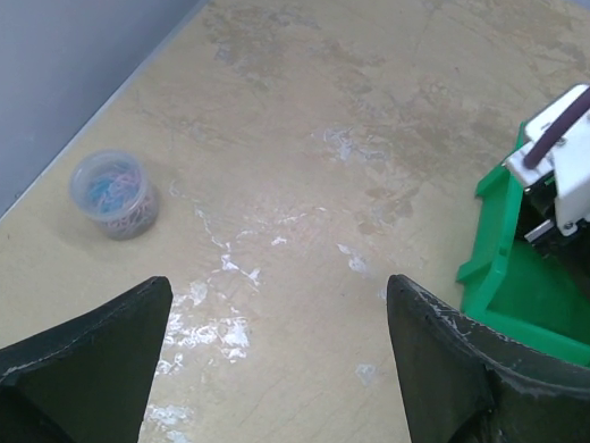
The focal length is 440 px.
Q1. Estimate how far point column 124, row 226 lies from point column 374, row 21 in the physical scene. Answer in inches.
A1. 14.1 inches.

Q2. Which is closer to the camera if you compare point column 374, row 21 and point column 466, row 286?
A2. Point column 466, row 286.

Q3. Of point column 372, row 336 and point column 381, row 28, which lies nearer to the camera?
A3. Point column 372, row 336.

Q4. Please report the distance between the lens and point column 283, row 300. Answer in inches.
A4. 14.9 inches.

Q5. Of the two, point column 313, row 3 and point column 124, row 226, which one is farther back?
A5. Point column 313, row 3.

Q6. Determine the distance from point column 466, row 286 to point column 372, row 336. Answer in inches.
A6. 3.7 inches.

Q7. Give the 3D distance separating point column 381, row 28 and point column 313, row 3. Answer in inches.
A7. 3.3 inches.

